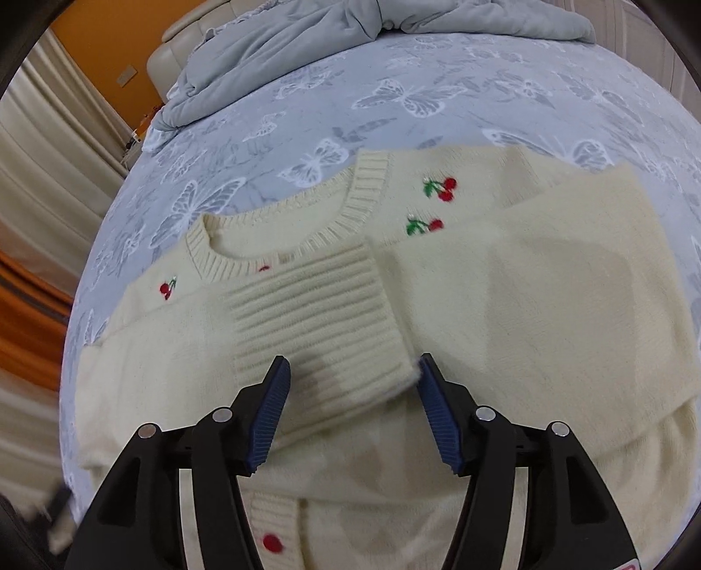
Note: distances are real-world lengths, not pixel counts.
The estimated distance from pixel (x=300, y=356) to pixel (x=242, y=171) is 0.254 m.
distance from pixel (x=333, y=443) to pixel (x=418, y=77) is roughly 0.410 m
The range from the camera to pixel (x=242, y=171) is 0.276 m.
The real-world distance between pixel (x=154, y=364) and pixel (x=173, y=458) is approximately 0.143 m.
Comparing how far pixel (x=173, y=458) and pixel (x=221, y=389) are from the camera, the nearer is pixel (x=173, y=458).
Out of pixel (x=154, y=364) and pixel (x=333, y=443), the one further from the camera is pixel (x=154, y=364).
